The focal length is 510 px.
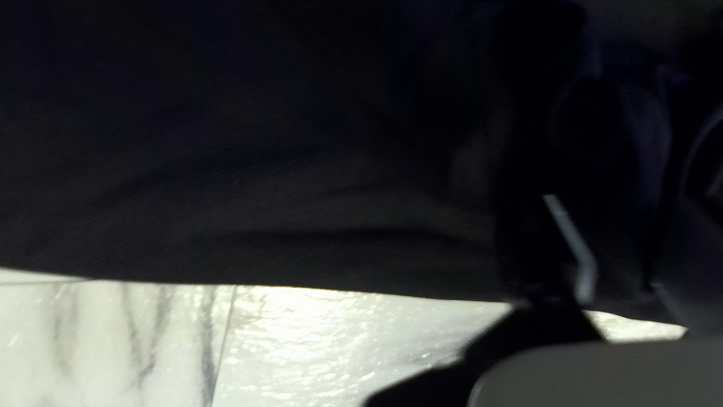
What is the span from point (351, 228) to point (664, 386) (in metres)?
0.105

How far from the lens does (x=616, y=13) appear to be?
158 mm

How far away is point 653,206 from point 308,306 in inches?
4.64

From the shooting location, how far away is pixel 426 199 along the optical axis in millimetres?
164

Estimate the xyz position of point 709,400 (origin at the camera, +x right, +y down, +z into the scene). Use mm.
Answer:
(46, 26, 63)

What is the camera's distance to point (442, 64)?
0.145 meters

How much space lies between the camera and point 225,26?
11.9 centimetres

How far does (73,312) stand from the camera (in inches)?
5.77

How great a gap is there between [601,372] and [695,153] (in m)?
0.132

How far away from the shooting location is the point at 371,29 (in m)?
0.133

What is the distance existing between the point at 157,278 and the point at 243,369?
57mm

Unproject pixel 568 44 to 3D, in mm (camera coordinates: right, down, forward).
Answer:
(61, -47, 151)

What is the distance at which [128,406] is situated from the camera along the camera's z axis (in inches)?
6.80

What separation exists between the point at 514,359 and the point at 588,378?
0.011 meters

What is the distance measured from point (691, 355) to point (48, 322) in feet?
0.499

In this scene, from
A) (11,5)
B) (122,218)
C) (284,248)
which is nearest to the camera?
(11,5)

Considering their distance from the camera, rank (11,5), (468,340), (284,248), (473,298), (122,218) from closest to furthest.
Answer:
(11,5), (122,218), (284,248), (473,298), (468,340)

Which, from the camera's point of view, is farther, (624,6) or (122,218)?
(624,6)

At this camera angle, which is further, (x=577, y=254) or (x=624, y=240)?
(x=624, y=240)

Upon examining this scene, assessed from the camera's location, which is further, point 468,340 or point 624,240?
point 468,340

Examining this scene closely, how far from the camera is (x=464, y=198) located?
169 mm

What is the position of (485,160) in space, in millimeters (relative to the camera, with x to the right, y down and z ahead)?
(40, -14, 163)

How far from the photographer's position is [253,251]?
15.1 cm
